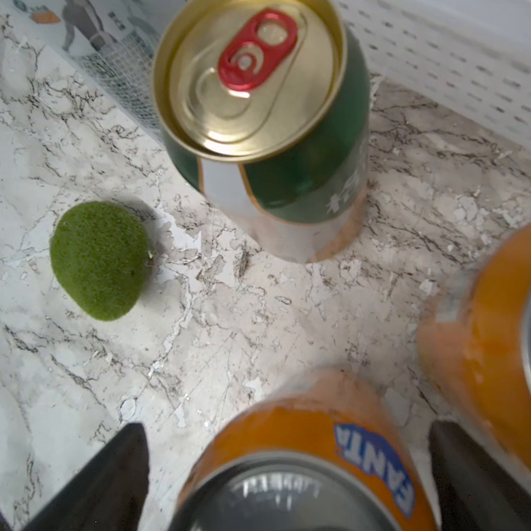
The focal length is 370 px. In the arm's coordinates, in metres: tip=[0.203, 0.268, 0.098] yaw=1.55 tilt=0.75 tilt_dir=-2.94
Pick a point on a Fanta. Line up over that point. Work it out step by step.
Fanta: pixel (320, 458)
Going straight down, the gripper lands at: (282, 448)
Offset right in the image ≈ 0.012 m
Offset up in the image ≈ 0.004 m
Image right, in the arm's axes = (cos(yaw), sin(yaw)) = (cos(1.55), sin(1.55)) = (0.021, 1.000)
Image up, in the arm's axes = (-sin(yaw), cos(yaw)) = (-1.000, 0.021)
Move = offset right × image right + offset up × image up = 0.012 × (0.021, 1.000) + 0.004 × (-1.000, 0.021) = (-0.004, 0.012) m
Goal = tip + move = (0.203, 0.268) + (-0.004, 0.012) = (0.199, 0.280) m
Distance to move = √((-0.004)² + 0.012²) = 0.013 m
Lined up before the move (within 0.02 m)? 0.013 < 0.02, so yes
